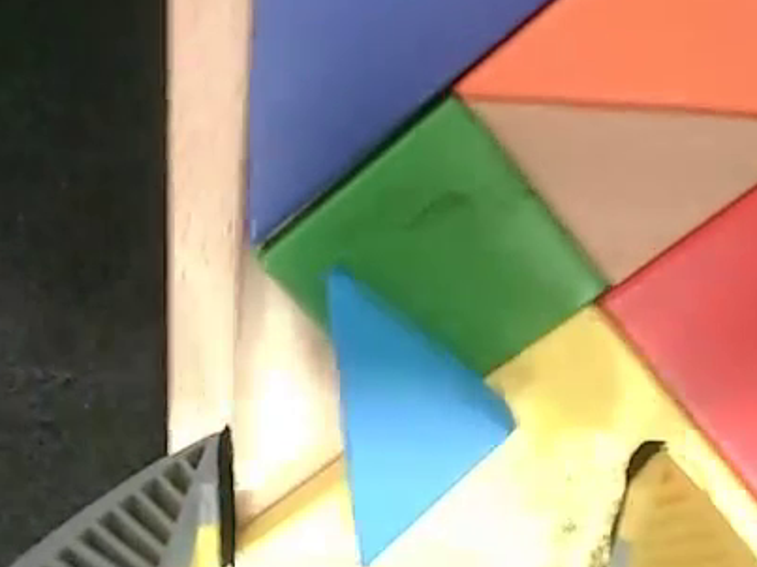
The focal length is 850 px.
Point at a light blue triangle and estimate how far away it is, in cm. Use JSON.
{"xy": [404, 406], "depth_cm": 11.8}
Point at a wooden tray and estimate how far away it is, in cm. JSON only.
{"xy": [198, 169], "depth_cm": 11.5}
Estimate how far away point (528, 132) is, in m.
0.111
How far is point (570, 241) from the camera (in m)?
0.116
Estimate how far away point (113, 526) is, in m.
0.105
